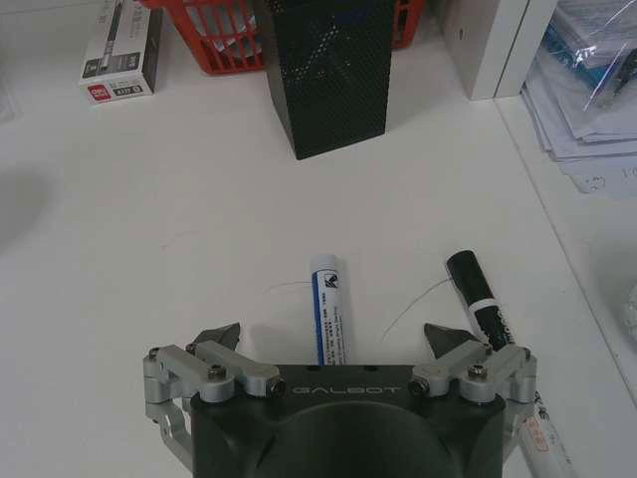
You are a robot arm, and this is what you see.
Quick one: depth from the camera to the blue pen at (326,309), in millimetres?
It's about 215 mm away.
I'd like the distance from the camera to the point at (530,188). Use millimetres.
Estimated at 260 mm.
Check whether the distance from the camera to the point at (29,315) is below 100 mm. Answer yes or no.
No
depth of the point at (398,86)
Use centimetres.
The point at (398,86) sits about 32.6 cm away.
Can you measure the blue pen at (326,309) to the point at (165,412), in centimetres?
roughly 9.5 cm
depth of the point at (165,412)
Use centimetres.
Somewhere near 15.6 cm.
